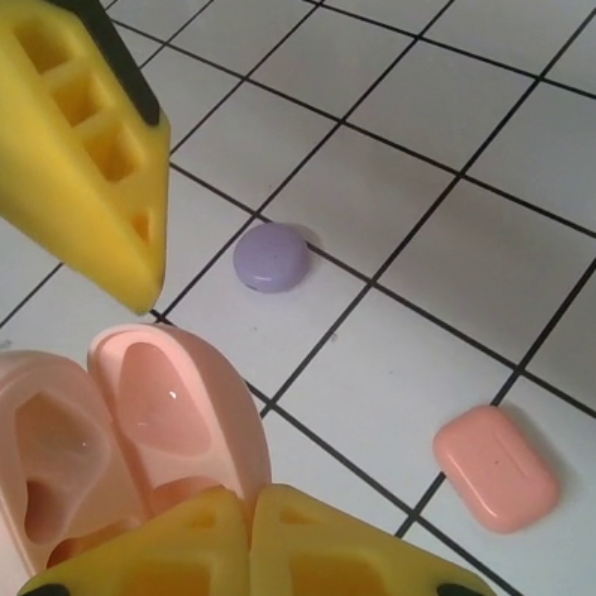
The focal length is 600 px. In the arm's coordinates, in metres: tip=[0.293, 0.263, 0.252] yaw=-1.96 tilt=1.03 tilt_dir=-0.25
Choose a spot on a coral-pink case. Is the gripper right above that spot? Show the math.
Coral-pink case: at (48, 455)
Where the gripper would land: (249, 522)
Offset right in the picture ~ -0.024 m
Offset up in the picture ~ 0.006 m
Picture right, in the arm's axes = (cos(yaw), sin(yaw)) = (cos(-1.96), sin(-1.96)) = (-0.379, -0.925)
Picture up, in the arm's axes = (-sin(yaw), cos(yaw)) = (0.925, -0.379)
Move = offset right * picture right + offset up * picture up = -0.024 * (-0.379, -0.925) + 0.006 * (0.925, -0.379) = (0.015, 0.020) m
New position = tip + move = (0.293, 0.263) + (0.015, 0.020) = (0.308, 0.283) m
Distance to move = sqrt(0.015**2 + 0.020**2) = 0.025 m
Lined up (within 0.02 m)? 0.025 >= 0.02, so no
